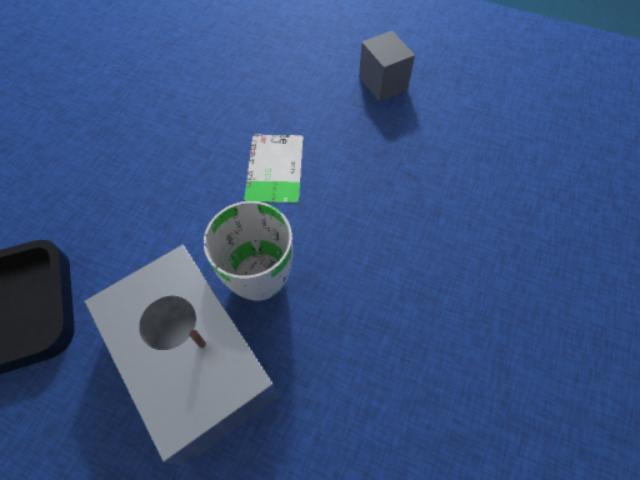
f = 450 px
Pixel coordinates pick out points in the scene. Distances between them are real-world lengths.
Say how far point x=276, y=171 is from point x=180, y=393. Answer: 238 millimeters
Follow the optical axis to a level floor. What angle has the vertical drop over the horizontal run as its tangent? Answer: 61 deg
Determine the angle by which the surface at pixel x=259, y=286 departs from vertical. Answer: 3 deg
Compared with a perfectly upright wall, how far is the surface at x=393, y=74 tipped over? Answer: 0 deg
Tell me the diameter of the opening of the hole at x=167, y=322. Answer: 42 millimeters
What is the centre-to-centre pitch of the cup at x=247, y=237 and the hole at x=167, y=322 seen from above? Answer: 82 millimeters
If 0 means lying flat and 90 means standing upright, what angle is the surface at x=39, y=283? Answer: 0 deg
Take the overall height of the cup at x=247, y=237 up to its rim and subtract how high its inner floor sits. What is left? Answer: 73 millimeters
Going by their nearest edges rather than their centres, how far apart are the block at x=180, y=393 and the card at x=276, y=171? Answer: 84 millimeters
